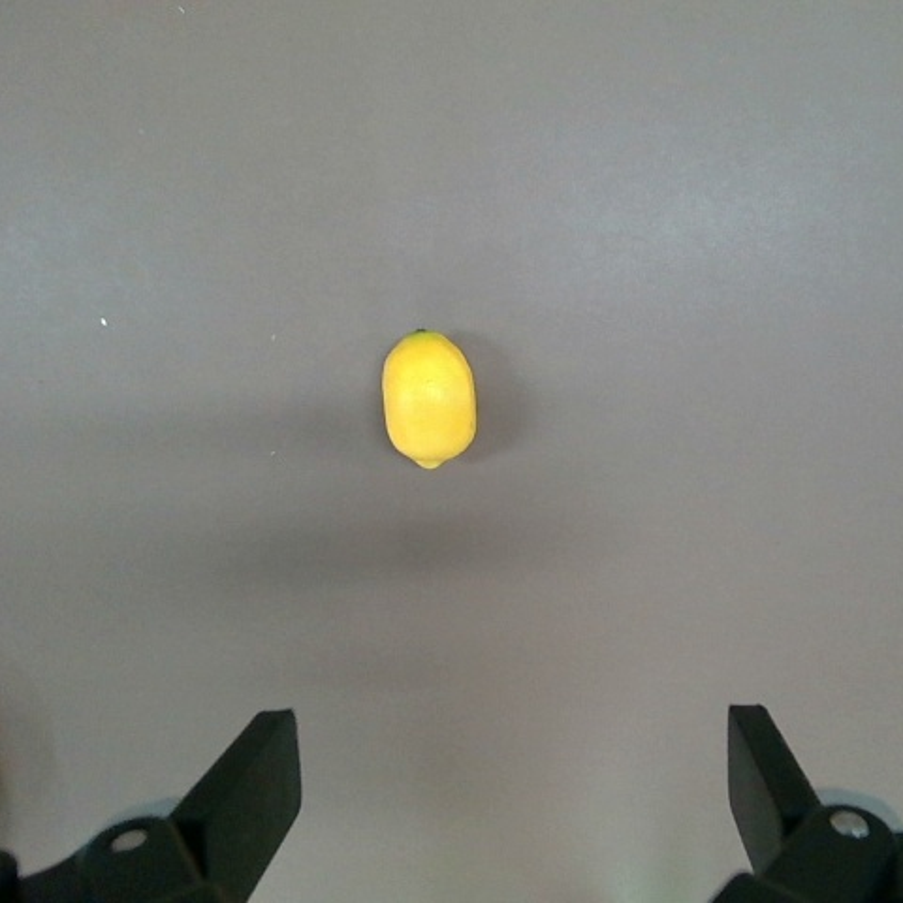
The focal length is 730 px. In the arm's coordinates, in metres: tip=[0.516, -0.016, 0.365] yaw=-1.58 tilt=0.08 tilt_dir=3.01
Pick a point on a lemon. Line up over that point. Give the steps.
Lemon: pixel (429, 396)
Where the gripper would land: (546, 437)
Gap right in the image ≈ -0.072 m
Gap up in the image ≈ 0.038 m
Image right, in the arm's axes = (cos(yaw), sin(yaw)) = (cos(-1.58), sin(-1.58)) = (-0.009, -1.000)
Image up, in the arm's axes = (-sin(yaw), cos(yaw)) = (1.000, -0.009)
Move = gap right × image right + gap up × image up = -0.072 × (-0.009, -1.000) + 0.038 × (1.000, -0.009) = (0.039, 0.072) m
Goal = tip + move = (0.516, -0.016) + (0.039, 0.072) = (0.555, 0.056) m
Length of the move = √(0.039² + 0.072²) = 0.082 m
Lined up before moving (within 0.02 m)? 0.082 ≥ 0.02, so no
